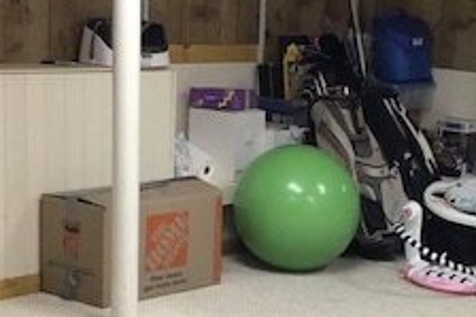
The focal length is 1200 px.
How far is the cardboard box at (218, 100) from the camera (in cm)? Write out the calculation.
Endpoints: (187, 97), (256, 101)
Real size ≈ 35.3 cm
Size in pixels = √((256 - 187)² + (101 - 97)²) = 69 px
Distance = focal length · real size / size in pixels = 1200 · 35.3 / 69 = 613.9 cm
